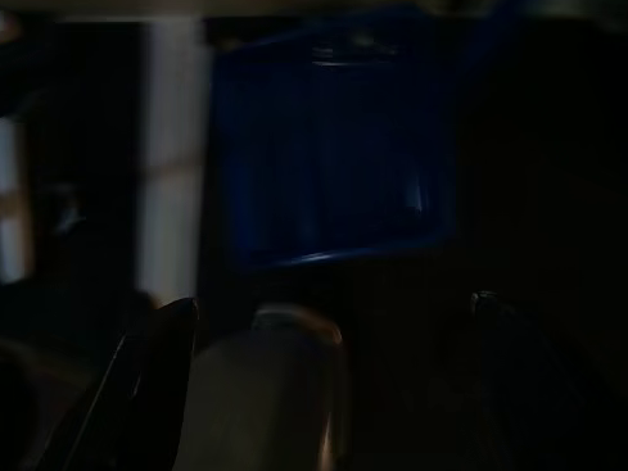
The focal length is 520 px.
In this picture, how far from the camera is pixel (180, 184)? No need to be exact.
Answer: It's roughly 63 cm from the lens.
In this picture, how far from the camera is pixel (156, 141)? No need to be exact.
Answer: It's roughly 63 cm from the lens.
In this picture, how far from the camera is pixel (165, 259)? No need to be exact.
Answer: It's roughly 62 cm from the lens.
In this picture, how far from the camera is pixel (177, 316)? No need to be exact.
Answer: It's roughly 9 cm from the lens.
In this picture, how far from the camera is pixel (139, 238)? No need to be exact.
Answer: It's roughly 62 cm from the lens.
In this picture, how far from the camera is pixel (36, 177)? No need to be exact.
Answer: It's roughly 60 cm from the lens.
